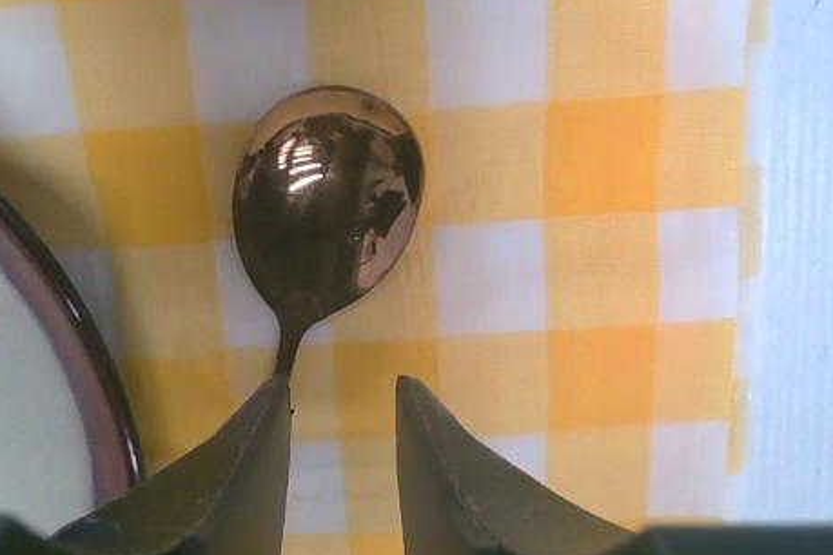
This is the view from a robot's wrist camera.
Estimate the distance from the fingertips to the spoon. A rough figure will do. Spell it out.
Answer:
five centimetres
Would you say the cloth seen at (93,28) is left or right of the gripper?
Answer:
left
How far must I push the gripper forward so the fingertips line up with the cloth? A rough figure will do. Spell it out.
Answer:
six centimetres
